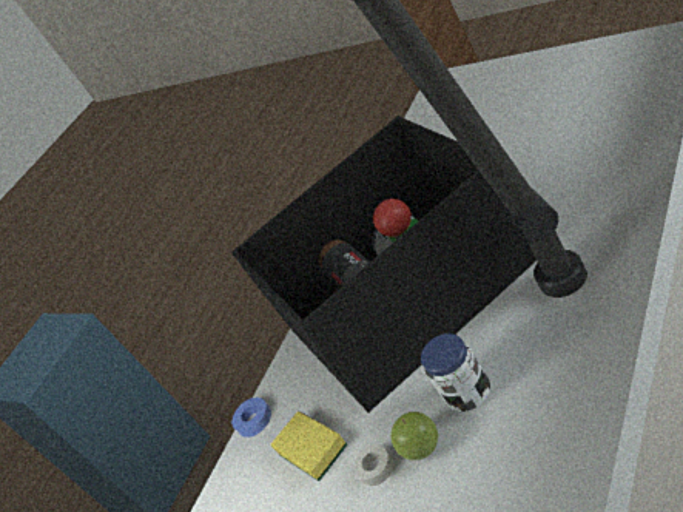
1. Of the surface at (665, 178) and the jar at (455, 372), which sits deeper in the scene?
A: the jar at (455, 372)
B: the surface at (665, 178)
B: the surface at (665, 178)
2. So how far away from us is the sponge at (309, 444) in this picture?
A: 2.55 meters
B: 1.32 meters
B: 1.32 meters
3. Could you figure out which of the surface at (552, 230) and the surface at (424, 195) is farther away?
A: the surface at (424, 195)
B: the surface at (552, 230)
A: the surface at (424, 195)
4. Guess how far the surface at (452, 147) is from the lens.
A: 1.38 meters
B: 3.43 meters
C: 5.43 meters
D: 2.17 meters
A: 1.38 meters
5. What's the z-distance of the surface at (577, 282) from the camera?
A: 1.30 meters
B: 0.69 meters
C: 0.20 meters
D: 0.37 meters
A: 1.30 meters
